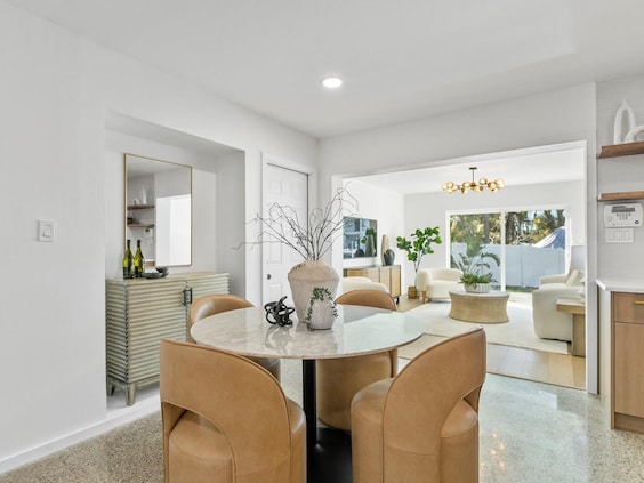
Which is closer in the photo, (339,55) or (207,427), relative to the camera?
(207,427)

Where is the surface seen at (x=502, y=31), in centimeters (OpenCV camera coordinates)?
(108, -125, 220)

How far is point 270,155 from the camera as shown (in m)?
3.65

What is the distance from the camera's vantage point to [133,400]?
8.36 ft

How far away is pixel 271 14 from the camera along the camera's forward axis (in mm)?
2037

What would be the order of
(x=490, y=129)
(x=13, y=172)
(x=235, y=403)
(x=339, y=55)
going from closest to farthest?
(x=235, y=403), (x=13, y=172), (x=339, y=55), (x=490, y=129)

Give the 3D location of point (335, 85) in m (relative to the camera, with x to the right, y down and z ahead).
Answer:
(0.10, -1.23, 2.91)

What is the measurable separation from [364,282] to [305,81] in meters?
3.73

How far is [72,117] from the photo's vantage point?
222cm

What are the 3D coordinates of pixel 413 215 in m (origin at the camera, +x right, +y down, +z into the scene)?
(2.24, -0.64, 9.00)

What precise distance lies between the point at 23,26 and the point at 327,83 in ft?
6.15

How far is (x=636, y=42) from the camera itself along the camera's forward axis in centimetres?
235

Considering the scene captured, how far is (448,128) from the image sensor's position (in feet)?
11.6

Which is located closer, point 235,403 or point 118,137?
point 235,403

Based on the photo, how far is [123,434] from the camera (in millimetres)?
2287

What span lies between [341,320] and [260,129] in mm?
2295

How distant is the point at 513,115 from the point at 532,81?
37 centimetres

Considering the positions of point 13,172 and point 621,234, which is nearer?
point 13,172

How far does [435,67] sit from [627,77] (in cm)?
151

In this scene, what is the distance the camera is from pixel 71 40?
7.25ft

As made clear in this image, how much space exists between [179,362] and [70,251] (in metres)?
1.47

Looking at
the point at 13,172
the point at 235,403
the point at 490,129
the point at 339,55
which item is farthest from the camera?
the point at 490,129

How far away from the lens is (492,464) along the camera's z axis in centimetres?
193
